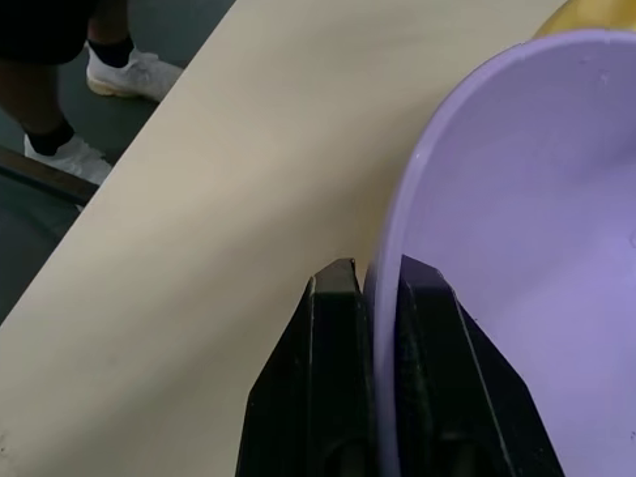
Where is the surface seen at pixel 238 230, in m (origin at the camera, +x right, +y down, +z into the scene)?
(-0.045, -0.005, 0.295)

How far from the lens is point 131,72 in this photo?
114.3 centimetres

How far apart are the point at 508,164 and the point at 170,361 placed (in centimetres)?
19.6

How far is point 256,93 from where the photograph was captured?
34.2cm

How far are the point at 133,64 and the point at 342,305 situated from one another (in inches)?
47.56

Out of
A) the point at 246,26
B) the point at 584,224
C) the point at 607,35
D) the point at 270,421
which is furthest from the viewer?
the point at 246,26

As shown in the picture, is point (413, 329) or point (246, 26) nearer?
point (413, 329)

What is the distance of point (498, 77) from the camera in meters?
0.088

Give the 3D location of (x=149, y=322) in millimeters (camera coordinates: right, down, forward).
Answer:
(-83, 41, 261)

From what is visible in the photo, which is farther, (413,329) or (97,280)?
(97,280)

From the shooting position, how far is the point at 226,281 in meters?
0.281

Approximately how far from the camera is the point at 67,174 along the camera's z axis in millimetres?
963

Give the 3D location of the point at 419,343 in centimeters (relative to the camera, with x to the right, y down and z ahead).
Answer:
(1.3, 1.4, 6.7)

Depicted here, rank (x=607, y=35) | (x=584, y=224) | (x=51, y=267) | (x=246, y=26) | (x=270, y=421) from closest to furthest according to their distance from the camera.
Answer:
(x=270, y=421)
(x=607, y=35)
(x=584, y=224)
(x=51, y=267)
(x=246, y=26)

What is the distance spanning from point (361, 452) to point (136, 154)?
27.0 cm

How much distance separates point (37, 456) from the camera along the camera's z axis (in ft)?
0.739

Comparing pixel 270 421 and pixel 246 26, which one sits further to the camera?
pixel 246 26

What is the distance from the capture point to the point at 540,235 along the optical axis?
0.434 ft

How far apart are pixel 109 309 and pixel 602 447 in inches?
8.59

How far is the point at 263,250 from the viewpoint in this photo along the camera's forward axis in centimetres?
29.4

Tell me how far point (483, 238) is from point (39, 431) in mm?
209

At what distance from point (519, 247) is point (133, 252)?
0.205 metres

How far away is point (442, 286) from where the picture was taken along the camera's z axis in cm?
7.6
